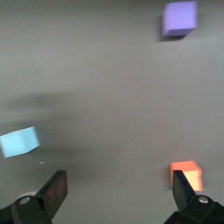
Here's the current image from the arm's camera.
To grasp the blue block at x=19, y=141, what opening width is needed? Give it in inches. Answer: About 2.5 inches.
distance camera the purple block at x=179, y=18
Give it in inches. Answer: The camera is 16.8 inches from the purple block at x=179, y=18.
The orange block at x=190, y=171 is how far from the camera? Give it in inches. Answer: About 18.5 inches.
